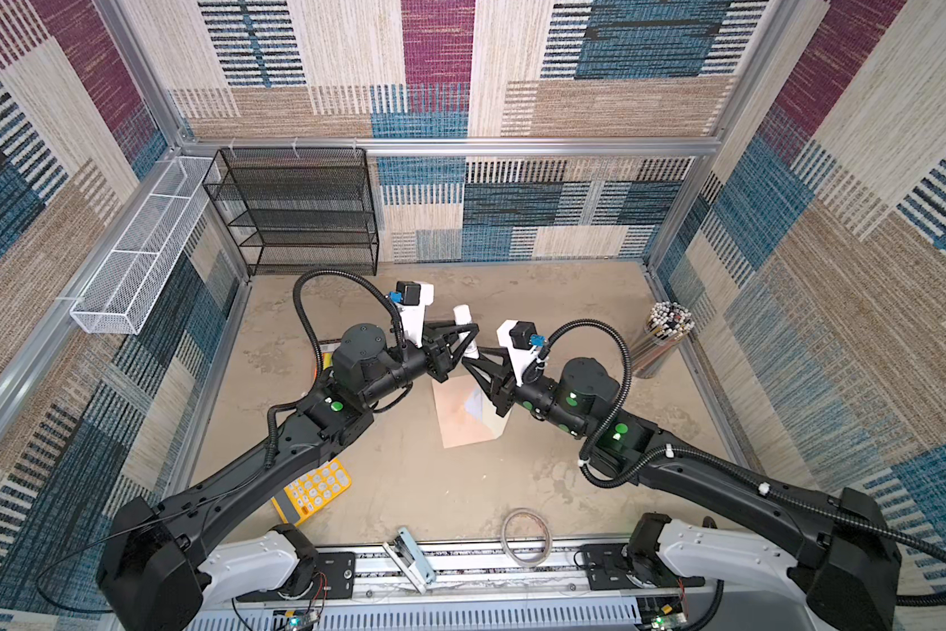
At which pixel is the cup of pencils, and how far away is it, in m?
(668, 323), 0.862 m
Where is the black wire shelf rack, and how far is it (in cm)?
(290, 208), 111.7 cm
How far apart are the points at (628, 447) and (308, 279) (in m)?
0.467
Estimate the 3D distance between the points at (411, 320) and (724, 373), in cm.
80.2
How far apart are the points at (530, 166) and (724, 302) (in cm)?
54.3
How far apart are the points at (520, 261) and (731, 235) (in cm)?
51.6
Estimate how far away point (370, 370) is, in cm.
54.1
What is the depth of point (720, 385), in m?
0.994
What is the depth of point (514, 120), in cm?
93.8
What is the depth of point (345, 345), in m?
0.535
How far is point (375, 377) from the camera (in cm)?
55.9
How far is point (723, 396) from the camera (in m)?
0.990
